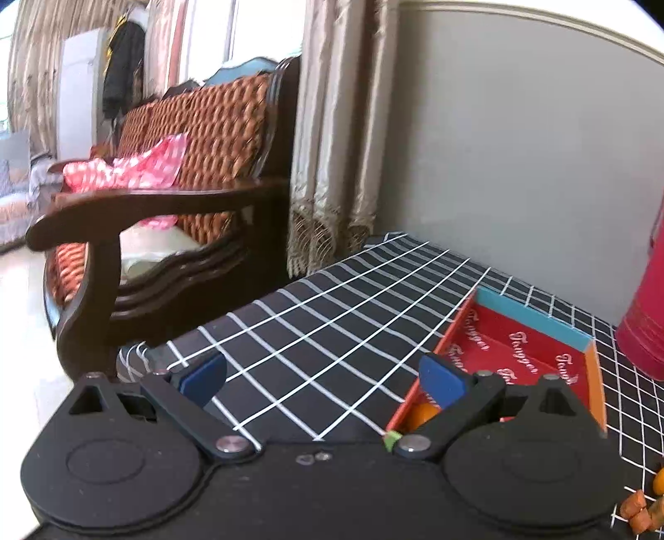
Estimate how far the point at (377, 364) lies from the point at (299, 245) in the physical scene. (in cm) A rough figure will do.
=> About 41cm.
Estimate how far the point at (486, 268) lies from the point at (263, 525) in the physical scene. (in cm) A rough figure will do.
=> About 57cm.
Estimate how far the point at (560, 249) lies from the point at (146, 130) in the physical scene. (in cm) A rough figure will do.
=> About 159cm.
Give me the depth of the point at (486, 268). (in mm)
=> About 512mm.
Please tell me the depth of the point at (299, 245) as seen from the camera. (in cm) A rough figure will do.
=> About 65cm.
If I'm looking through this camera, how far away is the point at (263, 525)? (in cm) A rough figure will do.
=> About 4cm.
